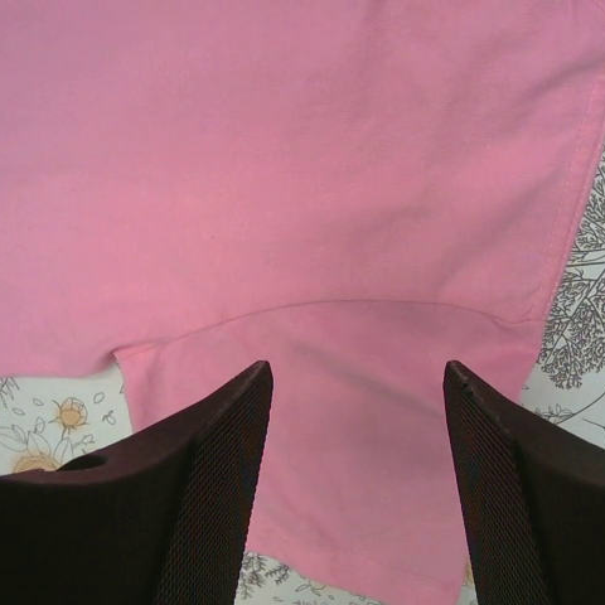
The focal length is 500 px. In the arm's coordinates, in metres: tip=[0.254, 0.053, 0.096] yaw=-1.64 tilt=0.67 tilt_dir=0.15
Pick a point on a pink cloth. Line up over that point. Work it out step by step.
Pink cloth: at (328, 189)
Where the gripper would land: (389, 310)
Gap right in the image: about -0.029 m
Gap up in the image: about 0.054 m
Image right, in the arm's axes = (cos(yaw), sin(yaw)) = (cos(-1.64), sin(-1.64)) = (-0.069, -0.998)
Image up, in the arm's axes = (-sin(yaw), cos(yaw)) = (0.998, -0.069)
Move = gap right * image right + gap up * image up = -0.029 * (-0.069, -0.998) + 0.054 * (0.998, -0.069) = (0.056, 0.025) m
New position = tip + move = (0.254, 0.053) + (0.056, 0.025) = (0.310, 0.078) m
Length of the move = sqrt(0.056^2 + 0.025^2) = 0.061 m
Lined up already (within 0.02 m)? 0.061 >= 0.02, so no
